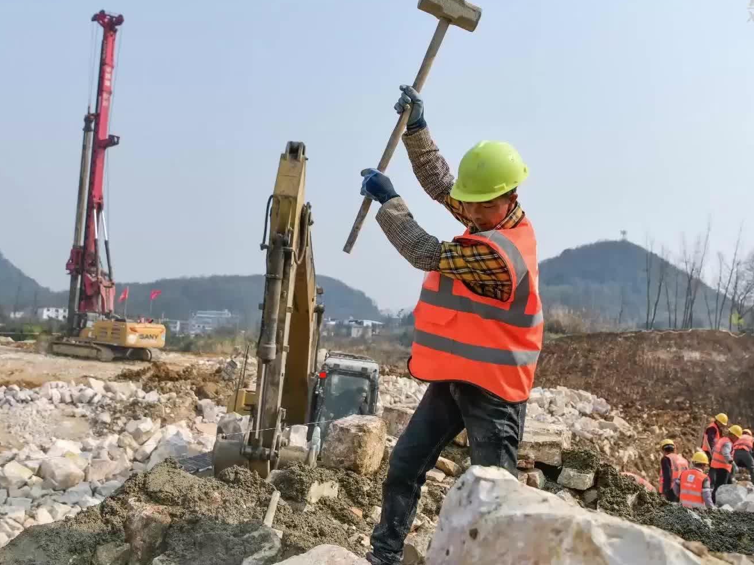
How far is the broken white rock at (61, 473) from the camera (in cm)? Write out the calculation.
Edge pixels: (37, 473), (84, 473)
Actual span ≈ 37.4 cm
Span in pixels = 84 - 37 = 47 px
Focal length ≈ 780 px
Distance = focal length * actual span / span in pixels = 780 * 37.4 / 47 = 620.7 cm
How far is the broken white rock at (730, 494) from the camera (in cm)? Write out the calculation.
Edge pixels: (716, 493), (748, 493)
Actual span ≈ 38.2 cm
Span in pixels = 748 - 716 = 32 px
Distance = focal length * actual span / span in pixels = 780 * 38.2 / 32 = 931.1 cm
